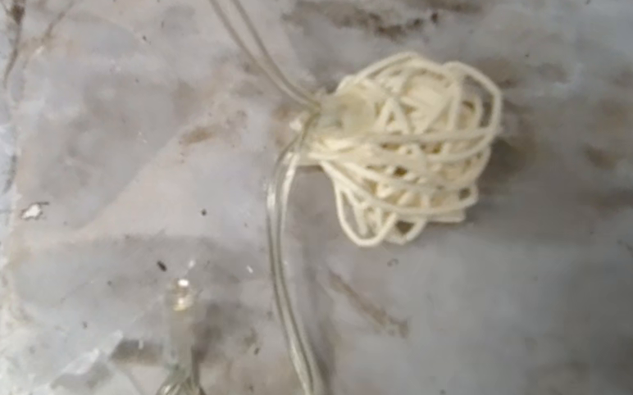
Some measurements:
Give me the depth of pixel (60, 229).
a) 0.25 m
b) 0.17 m
c) 0.11 m
Answer: c
For the log: distance between pixel (598, 394) and pixel (430, 146)? Round it.
Answer: 0.05 m
What depth would a depth sensor at the camera report for pixel (525, 266)?
a) 0.18 m
b) 0.11 m
Answer: b
